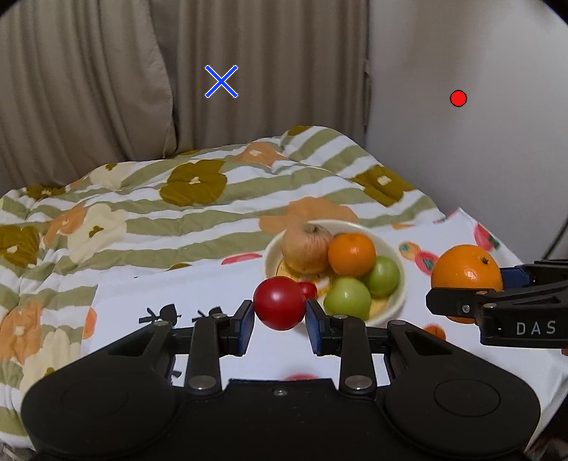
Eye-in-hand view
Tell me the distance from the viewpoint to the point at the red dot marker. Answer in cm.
72.2 centimetres or so.
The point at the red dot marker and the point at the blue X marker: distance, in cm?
104.7 centimetres
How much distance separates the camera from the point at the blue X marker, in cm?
It's 106.6 centimetres away.
